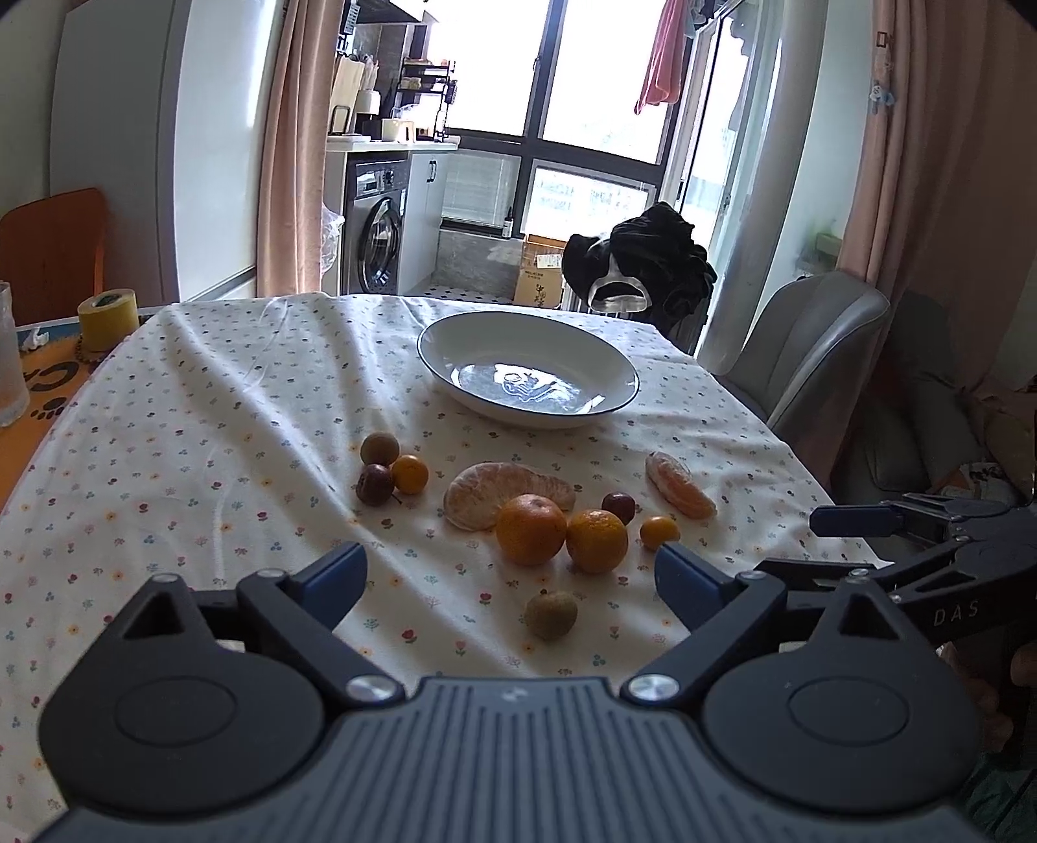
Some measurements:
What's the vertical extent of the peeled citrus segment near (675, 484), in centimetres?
It's 2.1 centimeters tall.
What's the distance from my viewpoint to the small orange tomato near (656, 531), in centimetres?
I'd estimate 30.8 centimeters.
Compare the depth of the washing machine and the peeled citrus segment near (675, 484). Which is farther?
Looks like the washing machine.
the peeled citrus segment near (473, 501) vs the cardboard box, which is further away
The cardboard box is more distant.
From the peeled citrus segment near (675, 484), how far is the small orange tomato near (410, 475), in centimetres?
Approximately 19.6 centimeters.
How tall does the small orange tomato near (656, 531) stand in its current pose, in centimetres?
I'd say 1.8 centimeters.
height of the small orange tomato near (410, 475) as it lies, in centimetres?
It stands 2.0 centimeters high.
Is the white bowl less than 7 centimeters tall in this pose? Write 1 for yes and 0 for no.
1
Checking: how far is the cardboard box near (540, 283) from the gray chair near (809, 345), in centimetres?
My estimate is 172.3 centimeters.
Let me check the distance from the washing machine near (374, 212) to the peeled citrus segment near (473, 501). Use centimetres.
I get 180.1 centimeters.
